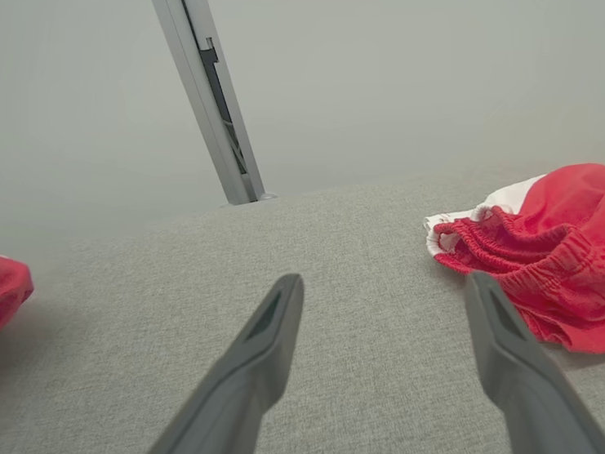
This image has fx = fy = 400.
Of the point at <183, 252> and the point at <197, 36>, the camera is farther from the point at <197, 36>.
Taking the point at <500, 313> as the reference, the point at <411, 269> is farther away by 0.192m.
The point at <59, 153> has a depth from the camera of 0.723m.
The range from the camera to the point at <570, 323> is 0.193m.
